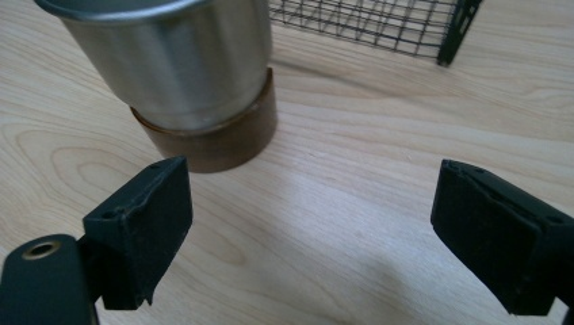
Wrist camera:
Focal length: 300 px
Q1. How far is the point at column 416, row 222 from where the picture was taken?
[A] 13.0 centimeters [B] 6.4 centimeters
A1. [A] 13.0 centimeters

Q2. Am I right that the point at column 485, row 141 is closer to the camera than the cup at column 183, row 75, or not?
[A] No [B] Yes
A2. [A] No

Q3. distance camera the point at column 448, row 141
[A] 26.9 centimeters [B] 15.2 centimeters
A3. [B] 15.2 centimeters

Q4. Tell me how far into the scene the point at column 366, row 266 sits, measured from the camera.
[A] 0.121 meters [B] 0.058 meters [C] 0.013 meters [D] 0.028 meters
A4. [A] 0.121 meters

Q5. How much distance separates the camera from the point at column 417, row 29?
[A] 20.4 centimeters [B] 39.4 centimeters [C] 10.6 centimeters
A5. [A] 20.4 centimeters

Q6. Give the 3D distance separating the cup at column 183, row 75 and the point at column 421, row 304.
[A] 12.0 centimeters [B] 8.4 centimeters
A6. [A] 12.0 centimeters

